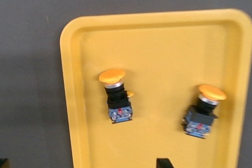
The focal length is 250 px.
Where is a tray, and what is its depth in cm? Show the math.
Pixel: (157, 46)
Endpoints: (67, 115), (244, 105)
Size in the image = √((244 - 67)² + (115 - 105)²) = 177 px
Real size ≈ 26.8 cm
Depth = focal length × real size / size in the image = 250 × 26.8 / 177 = 37.9 cm
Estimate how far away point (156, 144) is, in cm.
43.0
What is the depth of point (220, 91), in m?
0.38
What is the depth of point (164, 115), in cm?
41.1
